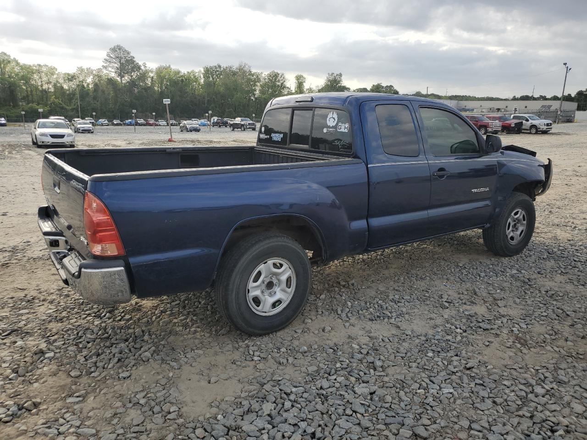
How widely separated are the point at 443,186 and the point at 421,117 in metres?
0.77

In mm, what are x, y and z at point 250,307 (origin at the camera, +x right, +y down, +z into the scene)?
(-344, 704, 3379)

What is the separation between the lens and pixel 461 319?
388 centimetres

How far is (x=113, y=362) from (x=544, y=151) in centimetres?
2200

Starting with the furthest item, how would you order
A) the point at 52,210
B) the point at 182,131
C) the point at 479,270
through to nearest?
the point at 182,131
the point at 479,270
the point at 52,210

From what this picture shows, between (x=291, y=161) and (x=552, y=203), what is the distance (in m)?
6.79

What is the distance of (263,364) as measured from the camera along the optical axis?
3182mm

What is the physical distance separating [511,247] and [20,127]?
68340mm

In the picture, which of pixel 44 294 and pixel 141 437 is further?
pixel 44 294

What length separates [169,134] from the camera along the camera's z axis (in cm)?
4003

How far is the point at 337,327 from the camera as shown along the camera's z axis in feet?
12.3

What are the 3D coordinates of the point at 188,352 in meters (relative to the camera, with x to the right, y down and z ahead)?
(-0.83, 1.04, 3.31)

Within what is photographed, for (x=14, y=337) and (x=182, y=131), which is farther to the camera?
(x=182, y=131)

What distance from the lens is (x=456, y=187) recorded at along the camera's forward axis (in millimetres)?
4625

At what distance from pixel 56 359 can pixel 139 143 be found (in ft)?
80.3

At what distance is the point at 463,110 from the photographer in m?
62.5

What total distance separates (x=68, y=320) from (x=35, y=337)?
32cm

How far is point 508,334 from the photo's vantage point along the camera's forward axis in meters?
3.61

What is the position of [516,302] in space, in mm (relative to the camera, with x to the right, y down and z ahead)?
(2234, 824, 4223)

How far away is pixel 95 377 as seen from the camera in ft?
9.75

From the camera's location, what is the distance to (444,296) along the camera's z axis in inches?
172

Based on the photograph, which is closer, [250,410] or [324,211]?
[250,410]

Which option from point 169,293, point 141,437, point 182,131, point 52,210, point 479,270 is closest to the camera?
point 141,437
